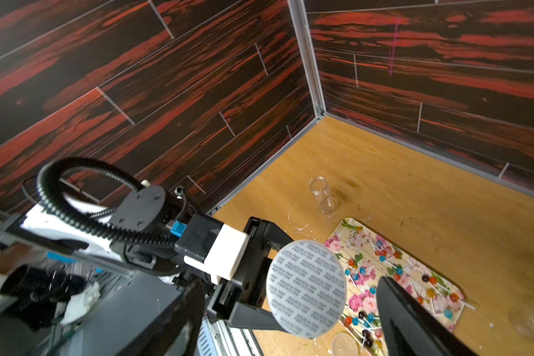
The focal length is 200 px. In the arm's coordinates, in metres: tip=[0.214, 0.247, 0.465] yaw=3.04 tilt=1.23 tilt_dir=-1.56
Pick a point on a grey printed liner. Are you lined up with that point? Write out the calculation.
Grey printed liner: pixel (306, 288)
Where the gripper would land if lowered vertically: (304, 305)
Gap right in the picture ≈ 0.002 m
Gap up in the picture ≈ 0.008 m
Picture right, in the arm's axes = (cos(yaw), sin(yaw)) = (cos(3.04), sin(3.04)) = (-0.995, 0.101)
Picture up, in the arm's axes = (-sin(yaw), cos(yaw)) = (-0.101, -0.995)
Move = gap right × picture right + gap up × picture up = 0.002 × (-0.995, 0.101) + 0.008 × (-0.101, -0.995) = (-0.003, -0.008) m
New position = tip + move = (0.214, 0.247) + (-0.003, -0.008) = (0.211, 0.239) m
Length of the move = √((-0.003)² + (-0.008)²) = 0.009 m
Lined up (within 0.02 m)? 0.009 < 0.02, so yes
